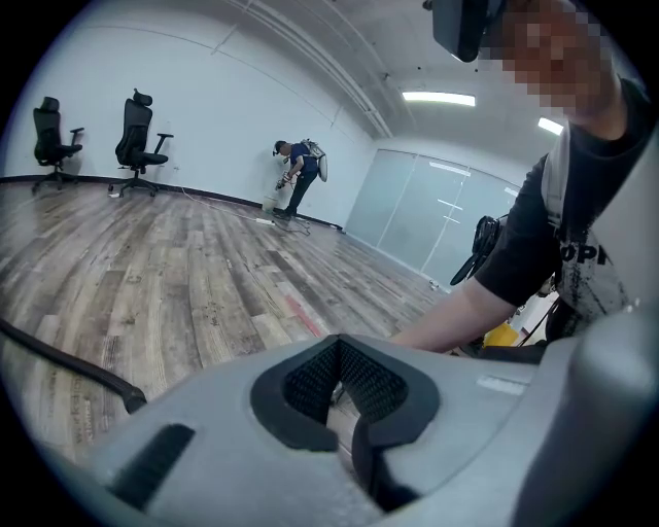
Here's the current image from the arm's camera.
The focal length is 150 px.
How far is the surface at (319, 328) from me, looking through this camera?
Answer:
620 millimetres
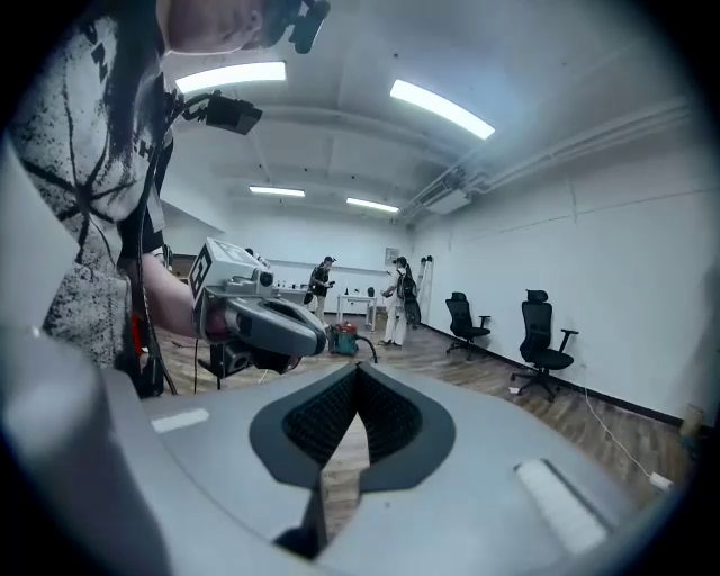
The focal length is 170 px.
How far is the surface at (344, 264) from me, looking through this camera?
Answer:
4940 millimetres
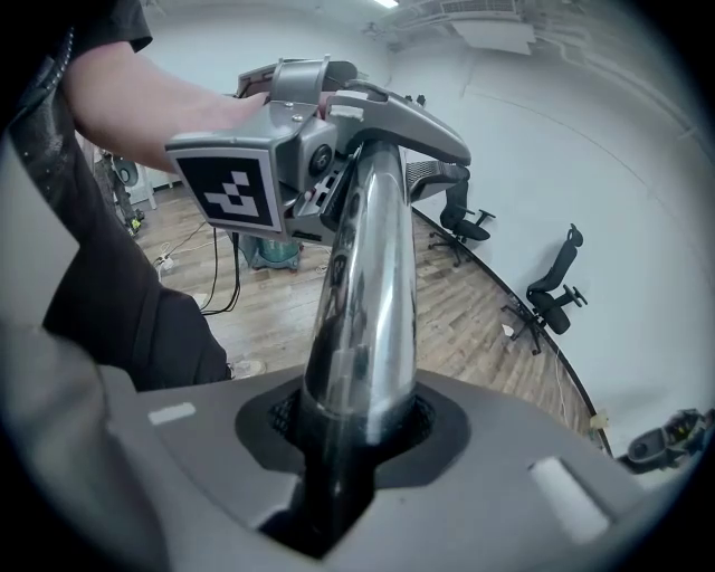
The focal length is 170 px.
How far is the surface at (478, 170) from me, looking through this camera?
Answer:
1696 millimetres
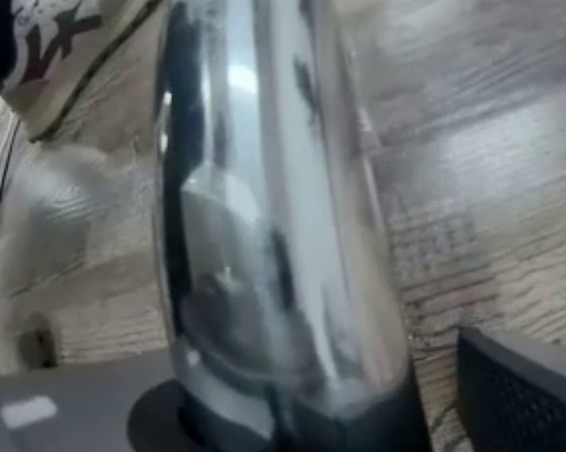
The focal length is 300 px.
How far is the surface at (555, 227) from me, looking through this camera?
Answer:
97 millimetres
